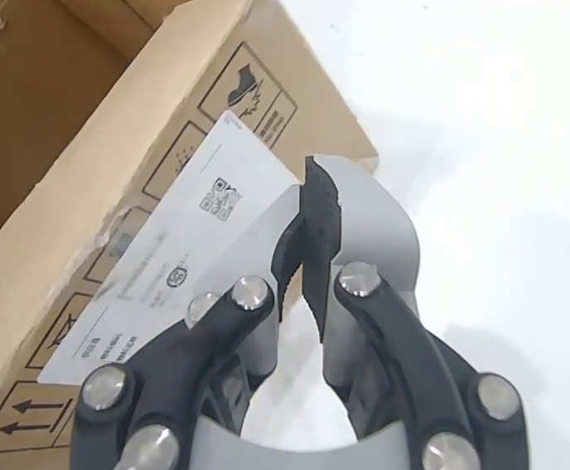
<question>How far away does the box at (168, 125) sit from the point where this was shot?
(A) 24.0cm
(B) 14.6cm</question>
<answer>B</answer>
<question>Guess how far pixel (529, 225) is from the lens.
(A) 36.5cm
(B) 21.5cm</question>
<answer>B</answer>
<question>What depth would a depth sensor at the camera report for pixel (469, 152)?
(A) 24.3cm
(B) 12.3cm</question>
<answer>A</answer>
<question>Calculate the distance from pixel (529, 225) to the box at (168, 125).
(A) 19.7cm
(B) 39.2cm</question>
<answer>A</answer>
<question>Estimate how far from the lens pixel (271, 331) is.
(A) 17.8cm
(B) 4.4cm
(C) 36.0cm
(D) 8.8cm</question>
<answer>D</answer>
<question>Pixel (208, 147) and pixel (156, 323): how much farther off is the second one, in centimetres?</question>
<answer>2.6cm</answer>
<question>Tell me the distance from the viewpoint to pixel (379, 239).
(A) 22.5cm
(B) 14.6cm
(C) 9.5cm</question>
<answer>C</answer>
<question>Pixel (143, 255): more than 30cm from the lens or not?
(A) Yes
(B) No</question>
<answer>B</answer>
